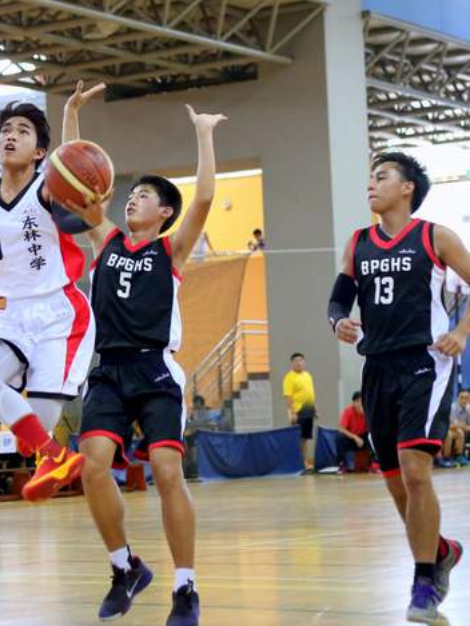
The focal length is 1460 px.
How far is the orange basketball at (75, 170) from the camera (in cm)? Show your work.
Edges: (78, 139), (78, 209)
True size ≈ 27.5 cm
Size in the image = 209 - 139 = 70 px
Depth = focal length × true size / size in the image = 1460 × 27.5 / 70 = 573.6 cm
